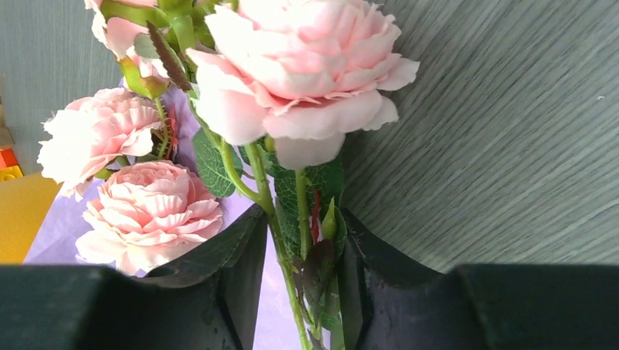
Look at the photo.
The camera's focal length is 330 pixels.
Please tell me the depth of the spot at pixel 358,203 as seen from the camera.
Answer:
The spot at pixel 358,203 sits about 150 millimetres away.
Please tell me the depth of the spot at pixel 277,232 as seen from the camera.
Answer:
The spot at pixel 277,232 sits about 135 millimetres away.
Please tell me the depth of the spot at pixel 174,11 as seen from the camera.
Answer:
The spot at pixel 174,11 sits about 104 millimetres away.
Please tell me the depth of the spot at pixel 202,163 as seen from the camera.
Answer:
The spot at pixel 202,163 sits about 150 millimetres away.
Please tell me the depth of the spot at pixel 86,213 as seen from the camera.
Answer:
The spot at pixel 86,213 sits about 181 millimetres away.
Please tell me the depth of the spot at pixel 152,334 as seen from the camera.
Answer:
The spot at pixel 152,334 sits about 47 millimetres away.
